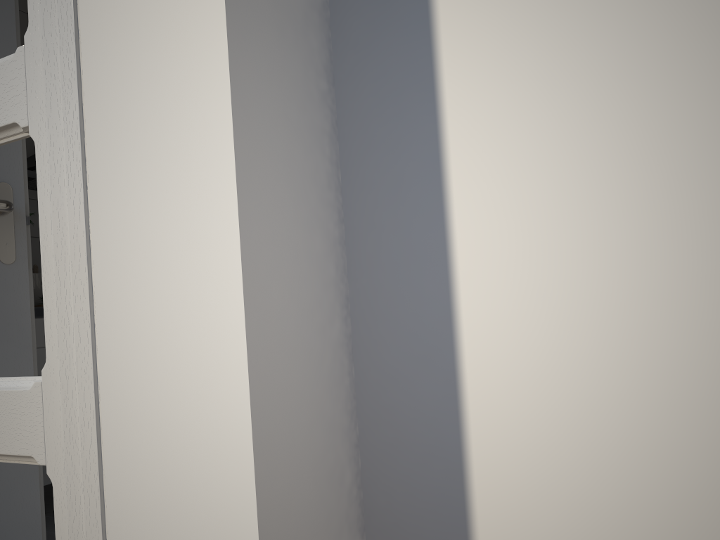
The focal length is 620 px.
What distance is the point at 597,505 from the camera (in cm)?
64

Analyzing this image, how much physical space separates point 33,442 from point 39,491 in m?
1.02

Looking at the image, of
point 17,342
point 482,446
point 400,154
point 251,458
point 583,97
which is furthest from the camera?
point 17,342

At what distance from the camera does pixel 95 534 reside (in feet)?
2.21

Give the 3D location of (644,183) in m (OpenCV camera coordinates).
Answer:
(0.28, -0.11, 0.62)

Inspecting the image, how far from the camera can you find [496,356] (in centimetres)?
69

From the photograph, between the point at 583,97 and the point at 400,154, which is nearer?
the point at 583,97

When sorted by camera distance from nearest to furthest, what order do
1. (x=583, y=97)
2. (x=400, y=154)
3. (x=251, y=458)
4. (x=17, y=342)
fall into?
1. (x=251, y=458)
2. (x=583, y=97)
3. (x=400, y=154)
4. (x=17, y=342)

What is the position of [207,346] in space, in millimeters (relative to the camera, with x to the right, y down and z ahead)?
(-148, 51, 605)

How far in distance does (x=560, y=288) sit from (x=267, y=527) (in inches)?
15.0

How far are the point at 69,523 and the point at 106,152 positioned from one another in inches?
16.3

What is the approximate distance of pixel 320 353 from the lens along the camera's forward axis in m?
0.70

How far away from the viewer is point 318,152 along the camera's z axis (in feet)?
2.40

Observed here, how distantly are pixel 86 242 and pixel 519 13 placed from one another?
533mm

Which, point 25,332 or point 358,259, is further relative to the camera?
point 25,332

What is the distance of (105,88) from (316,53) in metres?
0.24

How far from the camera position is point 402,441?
2.42ft

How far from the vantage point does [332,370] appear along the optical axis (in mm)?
721

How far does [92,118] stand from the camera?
678 mm

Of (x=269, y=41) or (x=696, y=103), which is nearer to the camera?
(x=696, y=103)

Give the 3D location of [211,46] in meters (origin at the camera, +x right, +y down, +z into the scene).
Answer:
(-0.14, -0.24, 0.60)

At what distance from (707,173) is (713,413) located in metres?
0.23

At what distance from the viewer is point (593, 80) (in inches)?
25.1
